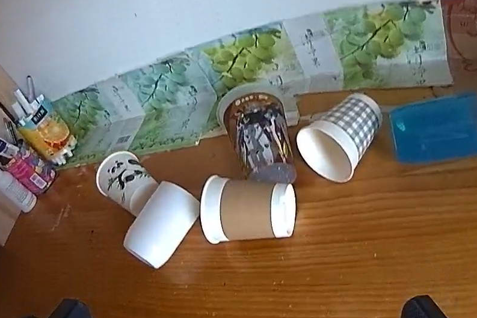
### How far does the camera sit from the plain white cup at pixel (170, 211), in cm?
41.1 centimeters.

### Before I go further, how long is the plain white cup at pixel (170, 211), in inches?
3.7 inches.

